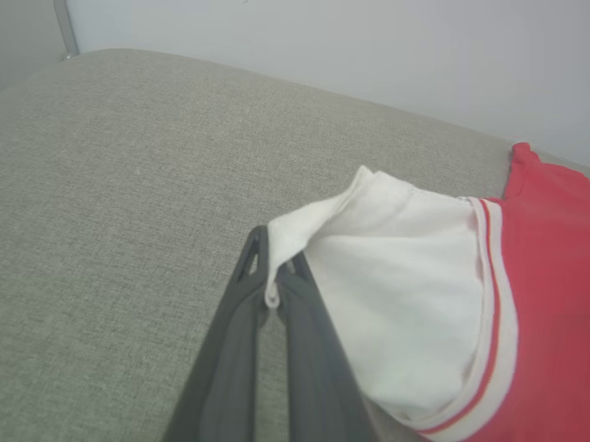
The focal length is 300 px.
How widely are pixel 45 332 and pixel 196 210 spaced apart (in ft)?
0.34

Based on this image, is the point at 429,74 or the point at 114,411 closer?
the point at 114,411

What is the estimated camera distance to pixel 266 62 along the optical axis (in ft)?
1.78

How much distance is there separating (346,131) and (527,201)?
18.2cm

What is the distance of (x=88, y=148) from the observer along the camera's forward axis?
8.91 inches

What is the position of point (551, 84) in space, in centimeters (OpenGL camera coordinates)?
(42.7, 22.8, -48.7)

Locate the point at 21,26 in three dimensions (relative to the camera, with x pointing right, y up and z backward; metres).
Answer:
(-0.454, 0.322, -0.454)

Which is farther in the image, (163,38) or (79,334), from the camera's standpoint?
(163,38)

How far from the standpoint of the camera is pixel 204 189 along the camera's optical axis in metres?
0.22

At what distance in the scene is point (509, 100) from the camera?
518 mm

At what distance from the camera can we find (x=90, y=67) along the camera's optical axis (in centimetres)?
33.0

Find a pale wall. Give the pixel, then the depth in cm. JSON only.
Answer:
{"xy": [388, 61], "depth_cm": 50.7}

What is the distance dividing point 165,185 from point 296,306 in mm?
176

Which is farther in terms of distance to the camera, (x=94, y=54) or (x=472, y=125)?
(x=472, y=125)

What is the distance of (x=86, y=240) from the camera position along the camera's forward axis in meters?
0.17

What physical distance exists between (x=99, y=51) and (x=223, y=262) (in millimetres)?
389

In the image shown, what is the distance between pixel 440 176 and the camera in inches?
11.23

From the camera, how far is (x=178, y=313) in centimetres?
15.9
